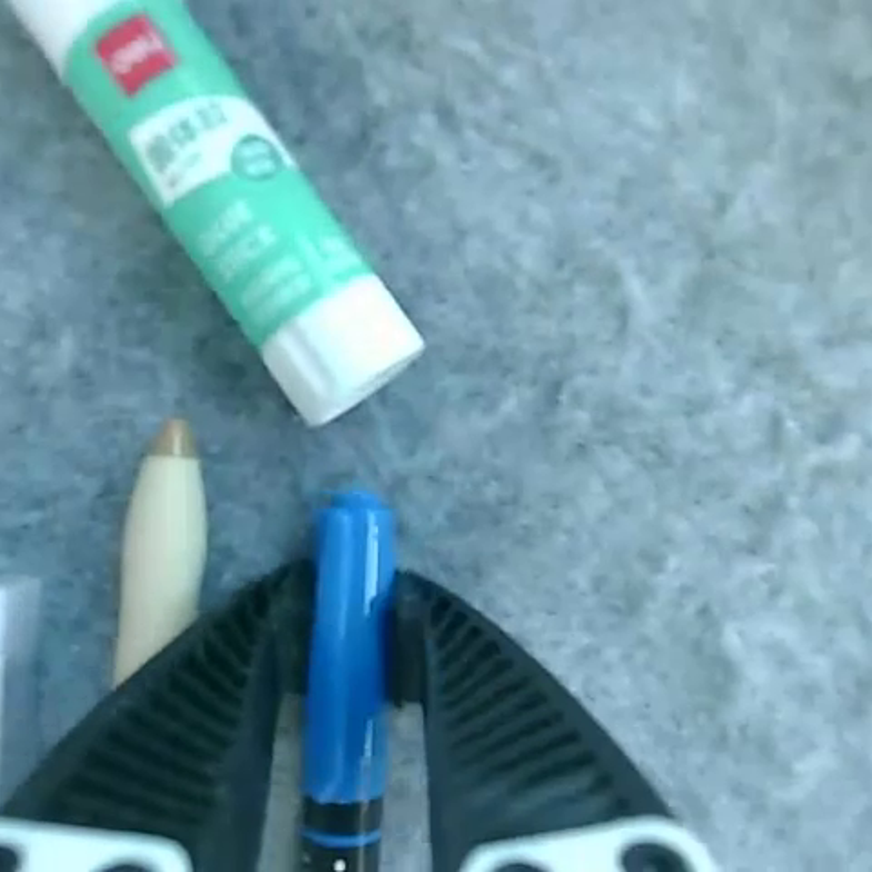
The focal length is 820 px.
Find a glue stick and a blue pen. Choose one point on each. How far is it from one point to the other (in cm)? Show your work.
Glue stick: pixel (224, 208), depth ≈ 11.2 cm
Blue pen: pixel (351, 547), depth ≈ 11.3 cm
Gap across the image ≈ 5.0 cm
Depth gap = 11.3 - 11.2 = 0.1 cm
Straight-line distance = √(gap across the image² + depth gap²) = √(5.0² + 0.1²) = 5.0 cm
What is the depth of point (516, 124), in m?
0.134
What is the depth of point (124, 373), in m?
0.121
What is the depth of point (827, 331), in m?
0.138
